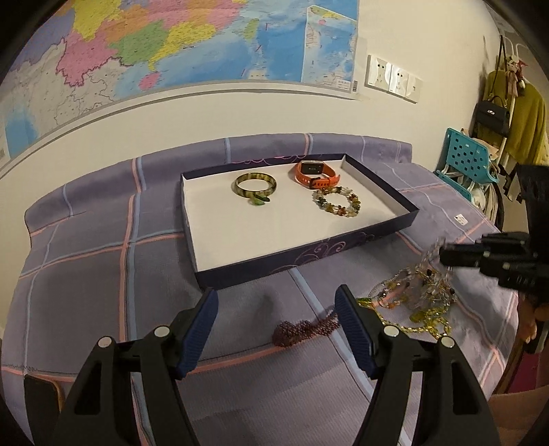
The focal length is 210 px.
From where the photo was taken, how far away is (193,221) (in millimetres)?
244

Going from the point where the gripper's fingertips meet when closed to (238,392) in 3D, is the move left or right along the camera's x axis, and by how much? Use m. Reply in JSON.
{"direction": "left", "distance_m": 0.026}

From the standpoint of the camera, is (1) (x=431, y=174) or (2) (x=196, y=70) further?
(1) (x=431, y=174)

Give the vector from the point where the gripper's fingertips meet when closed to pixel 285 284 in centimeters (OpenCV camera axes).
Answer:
(1.0, 0.9, 6.2)

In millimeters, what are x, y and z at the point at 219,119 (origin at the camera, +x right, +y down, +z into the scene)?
(-102, -214, 331)

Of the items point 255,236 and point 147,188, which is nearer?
point 255,236

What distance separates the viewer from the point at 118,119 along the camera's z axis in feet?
0.796

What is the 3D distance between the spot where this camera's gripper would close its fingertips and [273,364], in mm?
61

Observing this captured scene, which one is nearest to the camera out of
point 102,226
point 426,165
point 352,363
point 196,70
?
point 352,363

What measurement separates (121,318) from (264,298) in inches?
5.38

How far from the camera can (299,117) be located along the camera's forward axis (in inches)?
15.20

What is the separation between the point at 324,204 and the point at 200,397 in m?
0.259

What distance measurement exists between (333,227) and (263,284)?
0.118m

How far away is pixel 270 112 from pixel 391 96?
364mm

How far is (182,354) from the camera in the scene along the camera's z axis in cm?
6.4

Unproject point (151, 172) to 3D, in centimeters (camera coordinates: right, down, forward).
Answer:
(-21.7, -11.5, 31.2)

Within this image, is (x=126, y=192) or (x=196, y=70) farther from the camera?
(x=126, y=192)

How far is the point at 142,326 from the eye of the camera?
0.144 metres

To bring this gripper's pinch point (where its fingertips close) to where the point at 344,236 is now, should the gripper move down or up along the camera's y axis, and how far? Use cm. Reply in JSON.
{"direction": "up", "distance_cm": 3.6}

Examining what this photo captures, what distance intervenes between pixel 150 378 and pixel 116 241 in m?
0.230

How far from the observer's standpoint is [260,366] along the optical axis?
0.135 metres

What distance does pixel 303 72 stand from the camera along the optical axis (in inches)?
12.51

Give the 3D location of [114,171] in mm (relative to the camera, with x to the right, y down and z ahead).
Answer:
(-287, -117, 280)

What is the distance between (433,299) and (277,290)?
176 millimetres

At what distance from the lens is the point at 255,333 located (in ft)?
0.508

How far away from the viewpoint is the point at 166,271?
0.620ft

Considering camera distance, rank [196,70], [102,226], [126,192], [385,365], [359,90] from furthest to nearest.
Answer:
[359,90] → [126,192] → [196,70] → [102,226] → [385,365]
